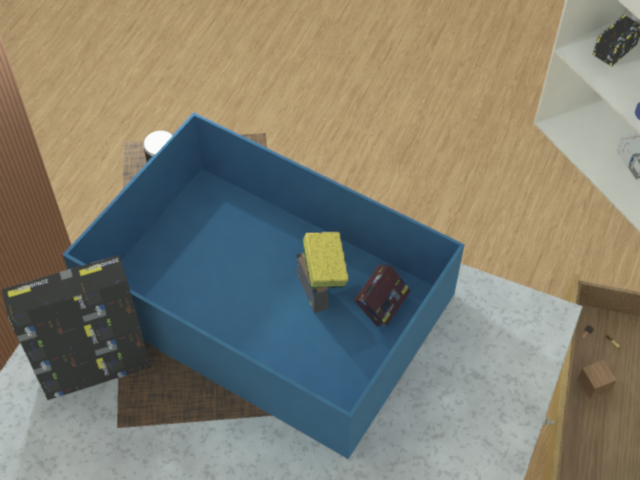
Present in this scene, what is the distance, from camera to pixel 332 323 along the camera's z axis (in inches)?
77.81

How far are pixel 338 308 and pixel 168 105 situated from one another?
58.59 inches

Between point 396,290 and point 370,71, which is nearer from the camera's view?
point 396,290

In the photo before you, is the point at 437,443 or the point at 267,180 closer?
the point at 437,443

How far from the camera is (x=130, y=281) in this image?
2.029 meters

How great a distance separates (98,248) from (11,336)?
0.771 meters

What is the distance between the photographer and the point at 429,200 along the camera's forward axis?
120.77 inches

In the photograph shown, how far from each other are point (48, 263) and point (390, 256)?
103.7 centimetres

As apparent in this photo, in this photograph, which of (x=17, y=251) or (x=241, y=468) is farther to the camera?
(x=17, y=251)

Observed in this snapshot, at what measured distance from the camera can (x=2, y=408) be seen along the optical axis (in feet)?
6.169

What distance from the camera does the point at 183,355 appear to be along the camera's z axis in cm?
189.6

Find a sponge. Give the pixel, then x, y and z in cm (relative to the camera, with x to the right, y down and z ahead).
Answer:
(325, 260), at (1.0, 3.8, 193.7)

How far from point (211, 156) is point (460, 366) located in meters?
0.660

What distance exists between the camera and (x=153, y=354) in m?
1.941

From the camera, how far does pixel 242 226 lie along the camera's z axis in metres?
2.105

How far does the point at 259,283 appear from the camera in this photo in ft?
6.651

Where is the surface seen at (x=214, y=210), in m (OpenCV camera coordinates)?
(-0.215, -0.060, 2.128)

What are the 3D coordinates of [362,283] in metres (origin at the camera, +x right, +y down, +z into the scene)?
(0.083, 0.085, 2.028)
